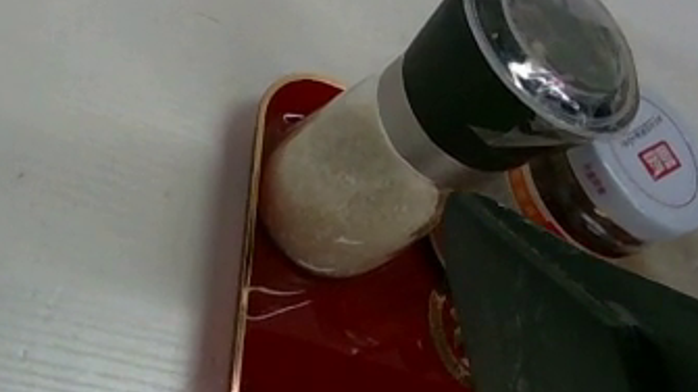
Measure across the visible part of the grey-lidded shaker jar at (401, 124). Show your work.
Real size ≈ 13.5 cm
Edges: (261, 204), (606, 9)
Apparent size = √((606 − 261)² + (204 − 9)²) = 396 px
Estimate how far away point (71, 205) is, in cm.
28.3
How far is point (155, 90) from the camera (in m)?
0.32
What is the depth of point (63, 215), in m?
0.28
